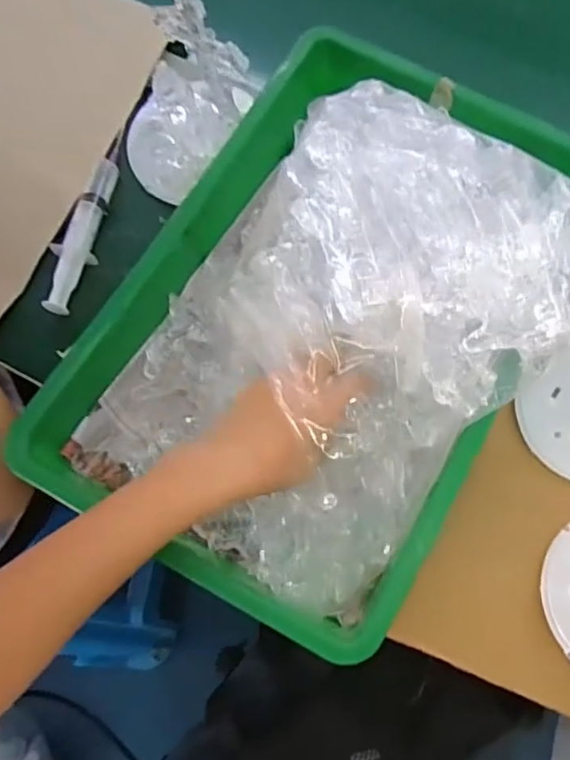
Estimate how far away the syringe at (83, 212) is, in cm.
50.2
